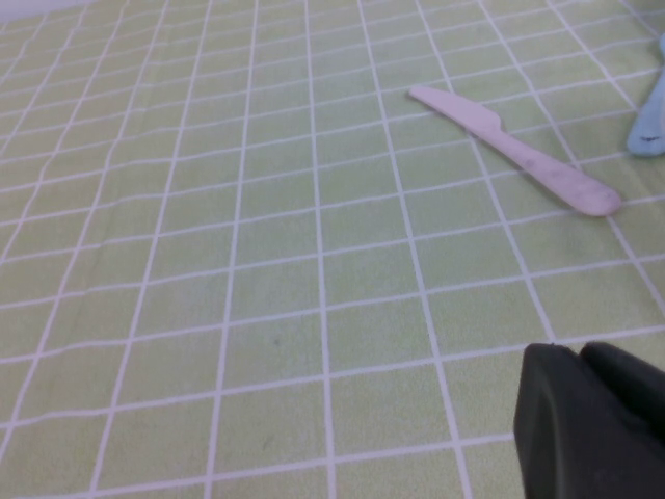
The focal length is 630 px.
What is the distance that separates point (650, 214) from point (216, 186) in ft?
0.858

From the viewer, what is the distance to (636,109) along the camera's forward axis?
0.392m

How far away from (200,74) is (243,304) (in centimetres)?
29.6

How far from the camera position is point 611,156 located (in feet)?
1.194

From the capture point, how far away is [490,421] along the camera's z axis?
256mm

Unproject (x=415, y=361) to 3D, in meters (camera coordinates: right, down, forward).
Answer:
(0.036, 0.048, 0.287)

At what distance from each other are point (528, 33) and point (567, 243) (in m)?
0.241

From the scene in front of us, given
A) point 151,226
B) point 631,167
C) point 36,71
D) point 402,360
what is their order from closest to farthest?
point 402,360 < point 631,167 < point 151,226 < point 36,71

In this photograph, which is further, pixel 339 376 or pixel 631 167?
pixel 631 167

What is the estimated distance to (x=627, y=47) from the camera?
449 millimetres

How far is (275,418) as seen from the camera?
28.0 cm

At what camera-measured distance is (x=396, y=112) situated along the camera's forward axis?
447 millimetres

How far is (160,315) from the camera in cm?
34.5

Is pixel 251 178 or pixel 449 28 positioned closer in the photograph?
pixel 251 178

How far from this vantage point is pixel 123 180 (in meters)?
0.455

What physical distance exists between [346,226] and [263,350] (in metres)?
0.096

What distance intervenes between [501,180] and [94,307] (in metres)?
0.245

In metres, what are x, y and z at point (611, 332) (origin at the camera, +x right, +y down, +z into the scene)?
(0.120, 0.033, 0.276)

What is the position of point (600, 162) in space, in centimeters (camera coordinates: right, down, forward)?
(15.1, -5.3, 36.2)

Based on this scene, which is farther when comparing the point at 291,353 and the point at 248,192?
the point at 248,192

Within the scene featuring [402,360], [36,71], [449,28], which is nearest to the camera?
[402,360]

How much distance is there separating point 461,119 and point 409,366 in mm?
202

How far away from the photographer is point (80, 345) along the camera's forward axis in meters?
0.341
